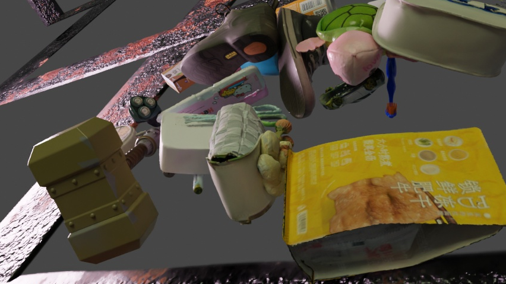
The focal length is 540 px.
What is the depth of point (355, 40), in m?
0.801
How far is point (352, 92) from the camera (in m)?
0.830
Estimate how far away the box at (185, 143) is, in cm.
88.9
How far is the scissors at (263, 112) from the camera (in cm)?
89.3
